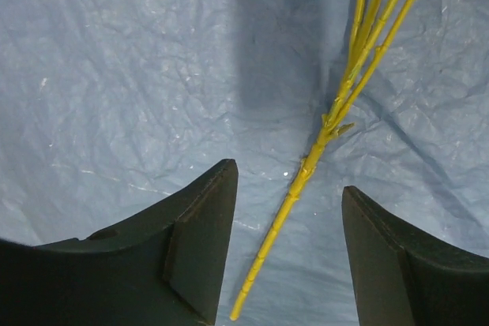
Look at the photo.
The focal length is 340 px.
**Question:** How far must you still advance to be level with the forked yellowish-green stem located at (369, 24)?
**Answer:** Roughly 0.054 meters ahead of the tips.

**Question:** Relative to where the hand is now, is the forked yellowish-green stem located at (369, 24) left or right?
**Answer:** Easy: right.

